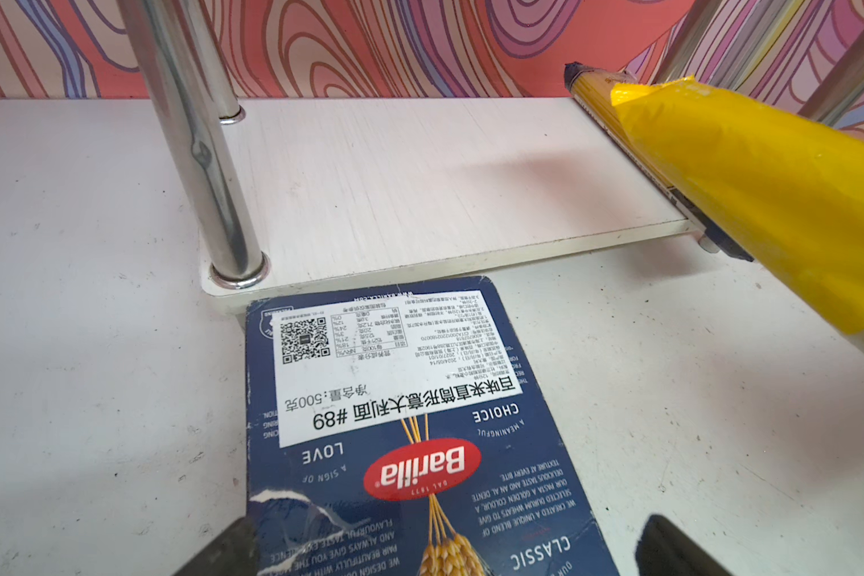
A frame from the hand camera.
Laterally, the wide Barilla box seen at column 398, row 463 lies away from the gripper tips by 20 millimetres left.
Depth-wise, along the approach, the wide Barilla box seen at column 398, row 463 lies in front of the fingers by 57 millimetres.
